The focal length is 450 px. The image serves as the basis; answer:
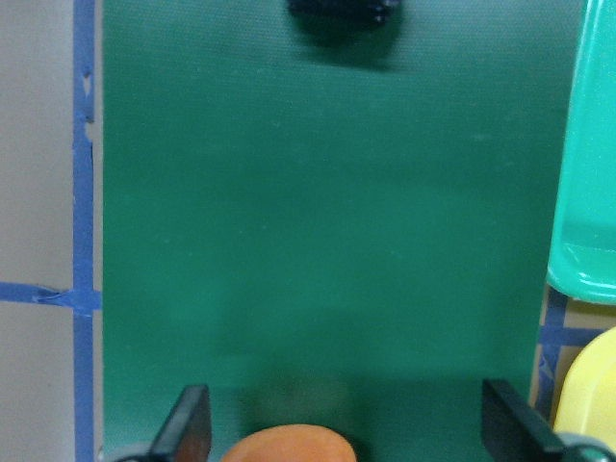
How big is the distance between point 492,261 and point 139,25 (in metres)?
0.14

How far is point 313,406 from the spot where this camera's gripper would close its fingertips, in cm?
1.2

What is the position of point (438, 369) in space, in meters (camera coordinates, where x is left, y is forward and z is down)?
(-0.044, 0.154, 0.048)

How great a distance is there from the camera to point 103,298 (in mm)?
150

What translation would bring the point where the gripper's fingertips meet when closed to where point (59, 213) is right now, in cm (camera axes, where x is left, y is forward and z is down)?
(13.4, 5.8, -6.6)

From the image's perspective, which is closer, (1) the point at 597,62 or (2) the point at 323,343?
(2) the point at 323,343

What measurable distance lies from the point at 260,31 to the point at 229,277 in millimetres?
79

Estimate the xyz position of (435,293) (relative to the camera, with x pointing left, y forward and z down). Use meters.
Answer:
(-0.042, 0.150, 0.021)

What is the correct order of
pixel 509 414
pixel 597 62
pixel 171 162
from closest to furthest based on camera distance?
pixel 509 414 → pixel 171 162 → pixel 597 62

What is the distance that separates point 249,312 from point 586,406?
158mm

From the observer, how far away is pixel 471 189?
0.14 m

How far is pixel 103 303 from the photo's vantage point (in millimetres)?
150

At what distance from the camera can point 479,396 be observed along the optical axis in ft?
0.51

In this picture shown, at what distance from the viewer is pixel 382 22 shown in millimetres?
138

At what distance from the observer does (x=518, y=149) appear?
0.14 meters

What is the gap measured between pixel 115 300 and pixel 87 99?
0.11 m

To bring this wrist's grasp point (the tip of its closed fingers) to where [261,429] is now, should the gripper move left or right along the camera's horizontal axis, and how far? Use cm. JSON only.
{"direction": "left", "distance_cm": 2.9}

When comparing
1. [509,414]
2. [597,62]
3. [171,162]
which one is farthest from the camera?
[597,62]

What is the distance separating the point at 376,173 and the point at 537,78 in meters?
0.06

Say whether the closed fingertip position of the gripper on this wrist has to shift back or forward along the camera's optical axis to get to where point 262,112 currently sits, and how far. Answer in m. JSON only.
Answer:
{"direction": "back", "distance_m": 0.018}

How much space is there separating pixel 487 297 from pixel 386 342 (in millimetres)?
37

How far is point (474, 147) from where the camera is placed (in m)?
0.14

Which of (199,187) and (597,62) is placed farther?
(597,62)

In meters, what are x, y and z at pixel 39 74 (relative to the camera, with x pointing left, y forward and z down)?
(0.127, 0.209, -0.073)

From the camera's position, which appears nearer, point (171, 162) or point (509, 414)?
point (509, 414)

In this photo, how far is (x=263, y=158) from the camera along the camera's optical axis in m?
0.14

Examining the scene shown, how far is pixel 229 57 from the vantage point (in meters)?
0.14
